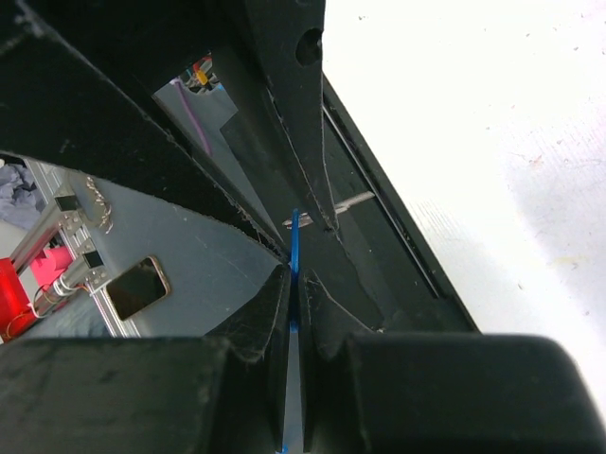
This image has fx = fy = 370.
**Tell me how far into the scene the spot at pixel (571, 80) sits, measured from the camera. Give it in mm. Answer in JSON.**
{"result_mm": 316}

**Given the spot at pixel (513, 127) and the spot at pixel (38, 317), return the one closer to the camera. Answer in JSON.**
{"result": "spot at pixel (513, 127)"}

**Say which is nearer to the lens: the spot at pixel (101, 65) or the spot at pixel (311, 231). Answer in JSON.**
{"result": "spot at pixel (101, 65)"}

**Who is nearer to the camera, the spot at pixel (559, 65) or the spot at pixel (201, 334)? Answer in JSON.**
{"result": "spot at pixel (559, 65)"}

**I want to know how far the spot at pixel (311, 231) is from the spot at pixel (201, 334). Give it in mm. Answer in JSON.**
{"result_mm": 267}

